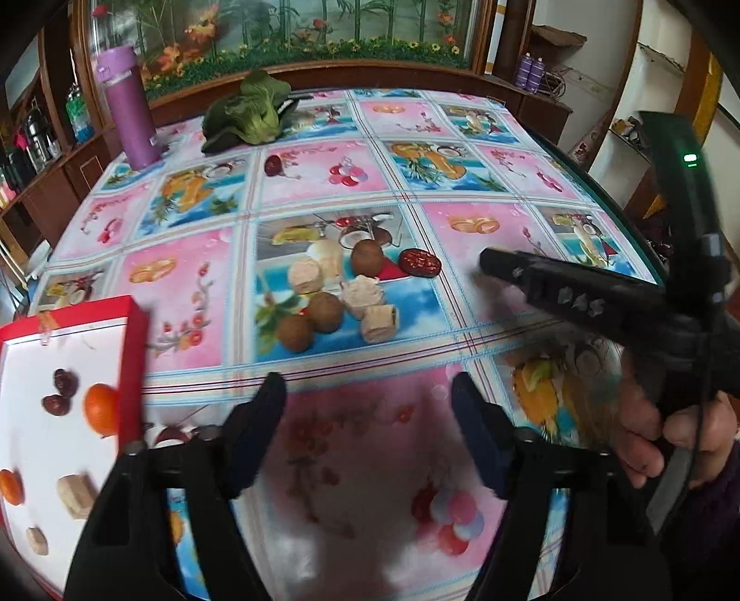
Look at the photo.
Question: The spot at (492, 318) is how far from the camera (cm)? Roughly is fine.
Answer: 18 centimetres.

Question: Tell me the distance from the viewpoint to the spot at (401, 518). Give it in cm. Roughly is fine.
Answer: 11 centimetres.

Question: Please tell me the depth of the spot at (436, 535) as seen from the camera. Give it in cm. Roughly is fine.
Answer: 11 centimetres.

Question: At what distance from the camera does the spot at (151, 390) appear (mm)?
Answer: 139 millimetres.

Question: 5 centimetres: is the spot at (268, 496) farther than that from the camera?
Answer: Yes.

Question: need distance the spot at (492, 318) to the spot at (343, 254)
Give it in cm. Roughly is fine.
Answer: 12 centimetres.

